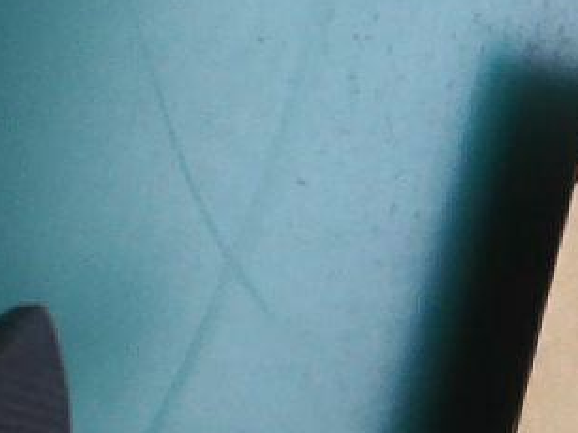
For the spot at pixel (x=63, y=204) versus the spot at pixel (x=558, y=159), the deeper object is the spot at pixel (x=558, y=159).
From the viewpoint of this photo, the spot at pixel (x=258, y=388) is 304 mm away.
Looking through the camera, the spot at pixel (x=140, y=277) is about 293 mm away.
